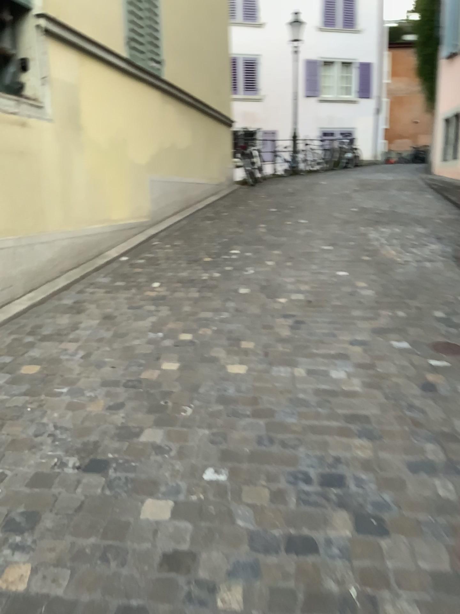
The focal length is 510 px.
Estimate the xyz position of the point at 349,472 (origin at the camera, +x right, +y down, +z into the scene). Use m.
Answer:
(0.45, 0.64, 1.90)

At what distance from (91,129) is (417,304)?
3.33 meters

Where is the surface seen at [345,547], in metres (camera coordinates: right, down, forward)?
(0.36, 0.76, 1.58)

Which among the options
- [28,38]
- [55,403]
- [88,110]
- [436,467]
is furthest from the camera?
[88,110]

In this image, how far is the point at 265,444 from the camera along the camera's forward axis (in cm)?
208

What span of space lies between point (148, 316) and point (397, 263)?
236 centimetres

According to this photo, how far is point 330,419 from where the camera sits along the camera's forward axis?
2.24 m

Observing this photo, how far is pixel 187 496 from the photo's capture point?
1.79m

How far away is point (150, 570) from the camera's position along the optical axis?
1493 millimetres

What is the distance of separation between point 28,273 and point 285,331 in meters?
1.97

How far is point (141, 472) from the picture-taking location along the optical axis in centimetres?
191

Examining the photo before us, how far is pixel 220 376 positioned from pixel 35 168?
2.39 metres

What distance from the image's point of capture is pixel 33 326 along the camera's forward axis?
331cm

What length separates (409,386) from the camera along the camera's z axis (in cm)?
250

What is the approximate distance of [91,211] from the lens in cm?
484

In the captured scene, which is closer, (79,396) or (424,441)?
(424,441)

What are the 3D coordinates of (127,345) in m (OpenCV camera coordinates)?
(-0.60, 0.26, 3.00)

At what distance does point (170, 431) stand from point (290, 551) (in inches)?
30.3

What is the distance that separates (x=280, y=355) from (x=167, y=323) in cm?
84

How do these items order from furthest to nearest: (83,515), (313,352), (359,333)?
(359,333) > (313,352) > (83,515)

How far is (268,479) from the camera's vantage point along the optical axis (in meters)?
1.87

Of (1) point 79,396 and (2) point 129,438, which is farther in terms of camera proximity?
(1) point 79,396

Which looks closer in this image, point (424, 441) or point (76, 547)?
point (76, 547)
